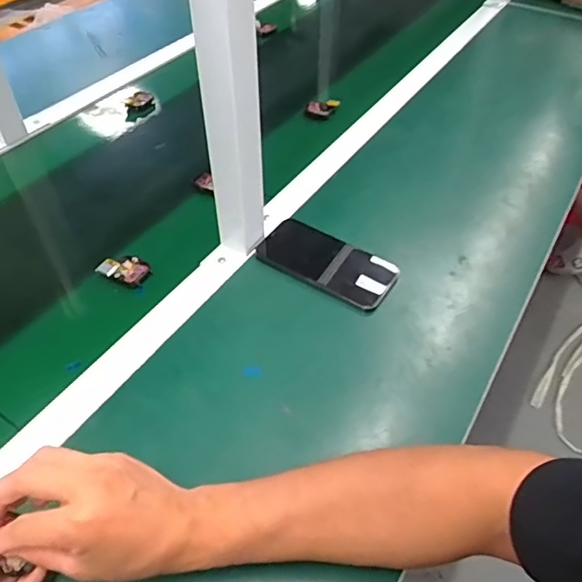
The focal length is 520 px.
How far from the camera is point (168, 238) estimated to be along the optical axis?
61.6cm

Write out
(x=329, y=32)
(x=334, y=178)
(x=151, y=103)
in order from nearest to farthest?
(x=334, y=178) → (x=151, y=103) → (x=329, y=32)

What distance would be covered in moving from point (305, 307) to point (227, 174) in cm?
16.1

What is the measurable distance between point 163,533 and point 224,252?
1.105 feet

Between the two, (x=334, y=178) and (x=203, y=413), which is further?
(x=334, y=178)

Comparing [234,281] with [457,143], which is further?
[457,143]

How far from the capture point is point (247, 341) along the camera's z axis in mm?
524

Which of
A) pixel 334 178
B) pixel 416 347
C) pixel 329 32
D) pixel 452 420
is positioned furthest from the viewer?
pixel 329 32

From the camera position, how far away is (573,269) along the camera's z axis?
138.0 centimetres

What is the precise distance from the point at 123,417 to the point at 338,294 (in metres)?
0.252

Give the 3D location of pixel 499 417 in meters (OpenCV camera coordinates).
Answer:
(0.458, 0.278, 1.148)

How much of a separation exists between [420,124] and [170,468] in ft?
1.948

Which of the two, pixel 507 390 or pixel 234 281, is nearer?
pixel 234 281

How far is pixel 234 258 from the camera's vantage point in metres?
0.608

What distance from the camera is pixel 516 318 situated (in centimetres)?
55.3

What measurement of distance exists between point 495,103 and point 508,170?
29.2 cm

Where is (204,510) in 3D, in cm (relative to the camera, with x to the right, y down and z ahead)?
(-6.1, 15.4, 36.7)

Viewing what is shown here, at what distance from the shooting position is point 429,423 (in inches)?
18.53

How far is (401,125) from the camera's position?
2.573ft

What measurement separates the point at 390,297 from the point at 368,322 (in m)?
0.042

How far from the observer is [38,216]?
856 millimetres

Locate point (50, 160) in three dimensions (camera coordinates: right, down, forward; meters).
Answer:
(-0.362, -0.196, 0.789)

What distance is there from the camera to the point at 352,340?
1.766 feet
